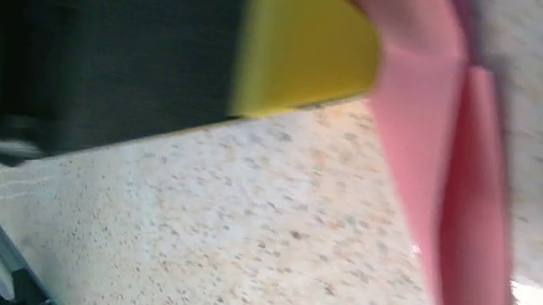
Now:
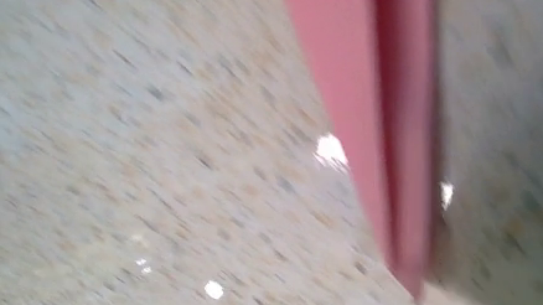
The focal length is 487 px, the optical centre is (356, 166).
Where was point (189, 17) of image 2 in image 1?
[325, 183]
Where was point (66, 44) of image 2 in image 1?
[232, 191]
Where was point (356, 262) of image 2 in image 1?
out of view
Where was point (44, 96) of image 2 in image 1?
[209, 225]
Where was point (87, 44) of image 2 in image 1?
[248, 192]
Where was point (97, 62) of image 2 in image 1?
[253, 206]
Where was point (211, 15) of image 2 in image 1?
[342, 183]
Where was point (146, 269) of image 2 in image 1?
out of view
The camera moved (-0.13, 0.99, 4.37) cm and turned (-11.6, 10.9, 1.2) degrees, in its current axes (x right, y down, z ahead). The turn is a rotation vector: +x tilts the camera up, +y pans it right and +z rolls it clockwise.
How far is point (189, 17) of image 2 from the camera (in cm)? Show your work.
Match in image 1: (325, 183)
Lens distortion: small
Without the rotation = (325, 183) rotated by (11.6, -10.9, -1.2) degrees = (228, 84)
Disparity in y = 84 - 17 = 67 px
Pixels from centre = 84 - 166 = -82 px
Depth = (focal length * move down - pixels from centre * move ahead) / disparity = (487 * 0.99 - (-82) * 4.37) / 67 = (482.13 - (-358.34)) / 67 = 840.47 / 67 = 12.5 cm
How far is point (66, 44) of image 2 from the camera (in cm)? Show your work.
Match in image 1: (232, 191)
Lens distortion: small
Without the rotation = (232, 191) rotated by (11.6, -10.9, -1.2) degrees = (124, 94)
Disparity in x = 124 - 66 = 58 px
Pixels from centre = 124 - 356 = -232 px
Depth = (focal length * move right - pixels from centre * move ahead) / disparity = (487 * (-0.13) - (-232) * 4.37) / 58 = (-63.31 - (-1013.84)) / 58 = 950.53 / 58 = 16.4 cm
